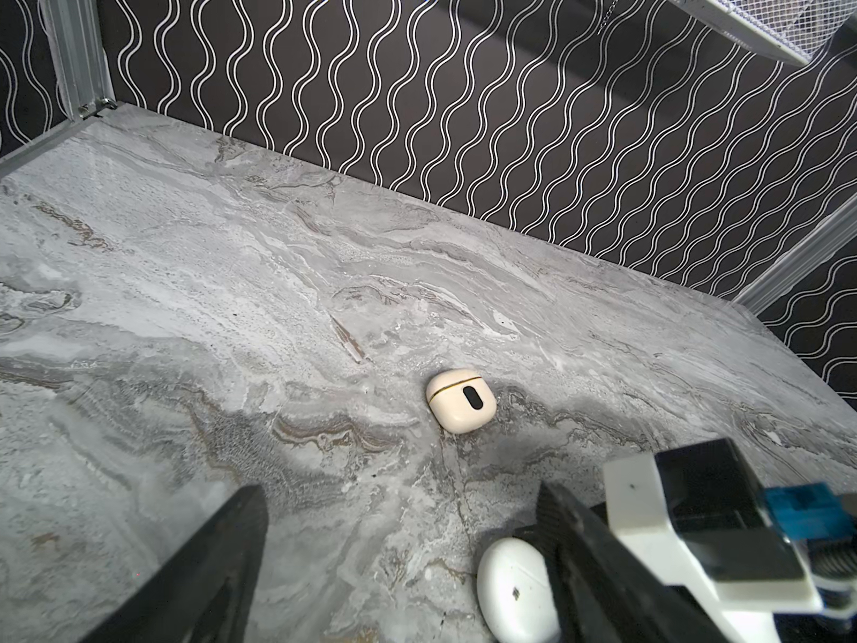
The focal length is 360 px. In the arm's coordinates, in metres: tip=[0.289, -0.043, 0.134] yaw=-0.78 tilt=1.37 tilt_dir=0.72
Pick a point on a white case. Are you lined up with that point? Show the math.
White case: pixel (511, 590)
Spot straight below the gripper: (311, 630)
Gap right in the image: about 0.103 m
Gap up in the image: about 0.019 m
Image right, in the arm's axes = (cos(yaw), sin(yaw)) = (cos(-0.78), sin(-0.78)) = (0.711, -0.703)
Image up, in the arm's axes = (-sin(yaw), cos(yaw)) = (0.703, 0.711)
Move = gap right * image right + gap up * image up = 0.103 * (0.711, -0.703) + 0.019 * (0.703, 0.711) = (0.087, -0.059) m
New position = tip + move = (0.289, -0.043) + (0.087, -0.059) = (0.376, -0.102) m
Length of the move = sqrt(0.087^2 + (-0.059)^2) = 0.105 m
Lined up (within 0.02 m)? 0.105 >= 0.02, so no
